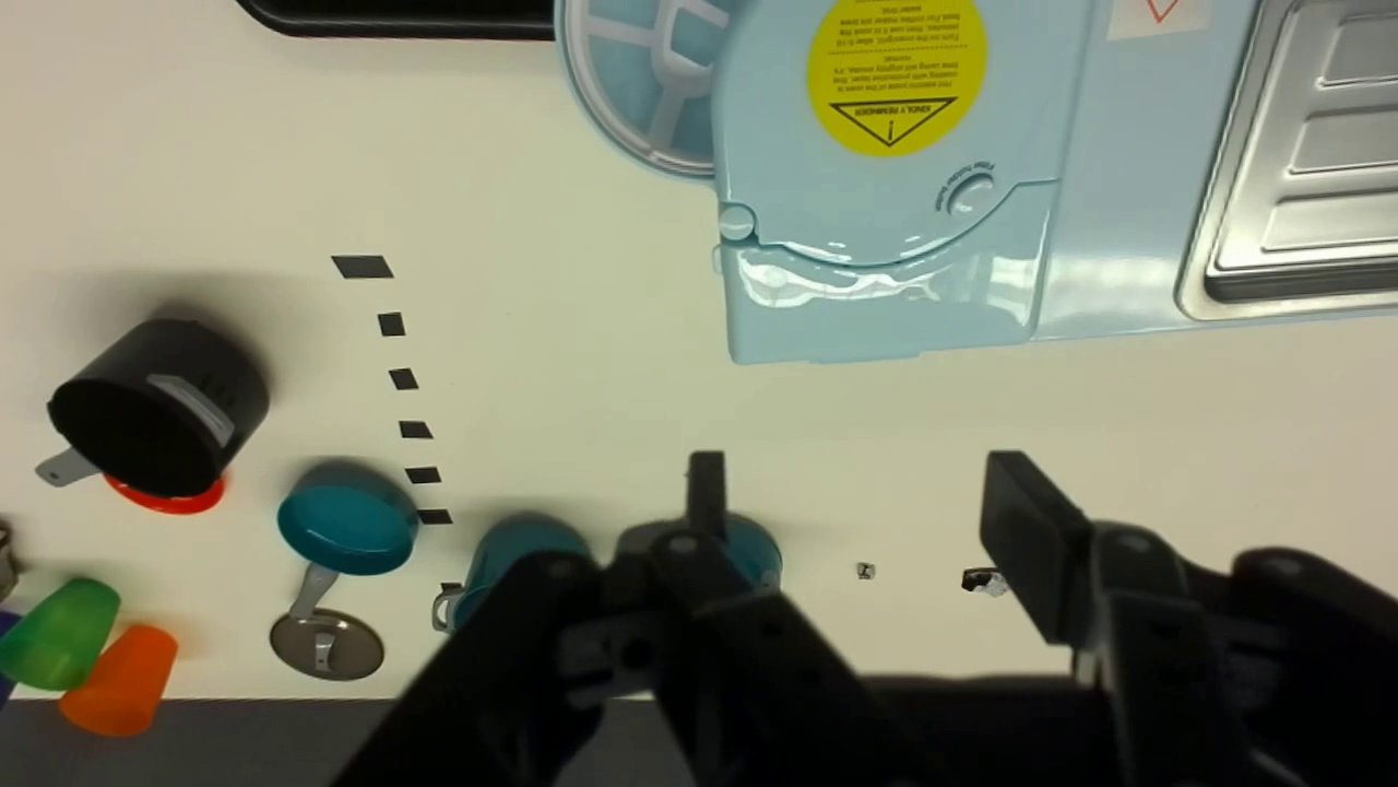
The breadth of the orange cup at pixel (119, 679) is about 8 centimeters.
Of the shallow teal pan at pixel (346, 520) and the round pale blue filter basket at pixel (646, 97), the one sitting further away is the shallow teal pan.
